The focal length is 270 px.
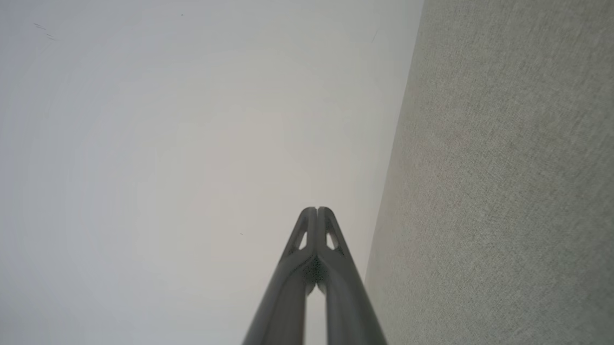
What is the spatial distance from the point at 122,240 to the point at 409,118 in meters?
0.677

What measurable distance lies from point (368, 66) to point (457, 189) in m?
0.368

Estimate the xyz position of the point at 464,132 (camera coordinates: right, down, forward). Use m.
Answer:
(0.125, -0.031, 0.208)

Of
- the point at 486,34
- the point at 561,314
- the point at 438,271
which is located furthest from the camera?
the point at 438,271

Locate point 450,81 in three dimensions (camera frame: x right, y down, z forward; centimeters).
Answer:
(12.6, -8.0, 23.0)

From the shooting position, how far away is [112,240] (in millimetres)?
635

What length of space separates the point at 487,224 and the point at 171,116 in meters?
0.537

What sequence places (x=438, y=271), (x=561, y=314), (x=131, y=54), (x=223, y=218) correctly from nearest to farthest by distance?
(x=561, y=314), (x=438, y=271), (x=131, y=54), (x=223, y=218)

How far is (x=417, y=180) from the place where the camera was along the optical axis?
0.294 metres

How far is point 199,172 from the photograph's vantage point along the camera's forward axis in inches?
22.70

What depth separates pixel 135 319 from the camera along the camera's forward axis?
0.755 m

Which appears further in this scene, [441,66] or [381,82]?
[381,82]

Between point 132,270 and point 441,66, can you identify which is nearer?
point 441,66

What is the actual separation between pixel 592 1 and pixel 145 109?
1.957 feet

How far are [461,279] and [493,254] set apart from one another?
47mm

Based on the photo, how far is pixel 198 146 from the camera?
553mm

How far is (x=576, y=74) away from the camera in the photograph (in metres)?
0.119

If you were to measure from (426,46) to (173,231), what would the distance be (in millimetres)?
629

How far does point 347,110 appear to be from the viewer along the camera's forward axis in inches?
21.31

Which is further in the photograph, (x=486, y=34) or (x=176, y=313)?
(x=176, y=313)

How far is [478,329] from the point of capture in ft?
0.623

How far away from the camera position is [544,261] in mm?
138

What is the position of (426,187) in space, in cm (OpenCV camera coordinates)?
(12.3, 1.5, 27.1)
